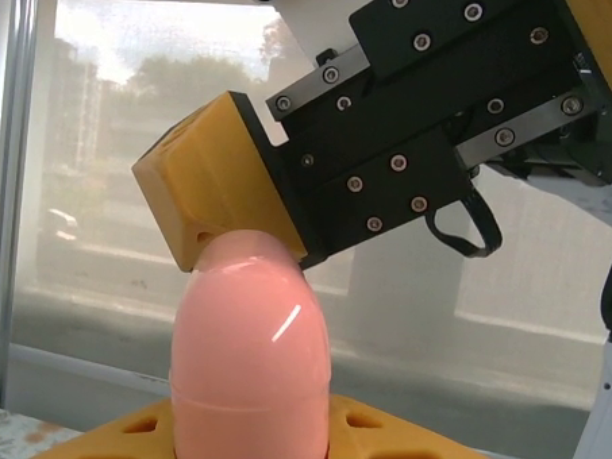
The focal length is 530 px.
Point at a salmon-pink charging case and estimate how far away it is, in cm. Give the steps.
Position in the image: (251, 365)
Edges: (172, 392), (327, 392)
Span in the image = 327 - 172 = 155 px
True span: about 1.9 cm
Distance = focal length * true span / span in the image = 530 * 1.9 / 155 = 6.5 cm
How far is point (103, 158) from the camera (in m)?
0.86
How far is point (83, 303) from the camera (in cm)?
90.9
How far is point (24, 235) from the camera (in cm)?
90.7
